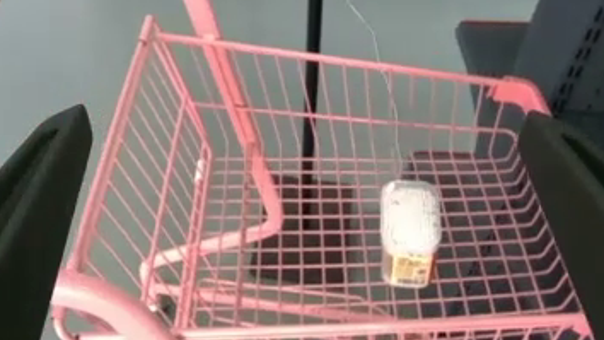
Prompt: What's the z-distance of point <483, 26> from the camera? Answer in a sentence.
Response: The depth of point <483, 26> is 105.1 centimetres.

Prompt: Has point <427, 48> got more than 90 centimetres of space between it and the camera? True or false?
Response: True

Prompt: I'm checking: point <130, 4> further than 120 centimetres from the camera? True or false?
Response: True

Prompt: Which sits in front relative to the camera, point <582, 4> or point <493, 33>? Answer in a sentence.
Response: In this photo, of point <582, 4> and point <493, 33>, the one closer to the camera is point <582, 4>.

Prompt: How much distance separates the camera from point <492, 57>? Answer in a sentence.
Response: From where the picture was taken, point <492, 57> is about 99.4 centimetres away.

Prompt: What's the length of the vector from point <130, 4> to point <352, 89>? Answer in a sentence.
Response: A string stretched from point <130, 4> to point <352, 89> would measure 85.6 centimetres.

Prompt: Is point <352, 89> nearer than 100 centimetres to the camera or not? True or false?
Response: False

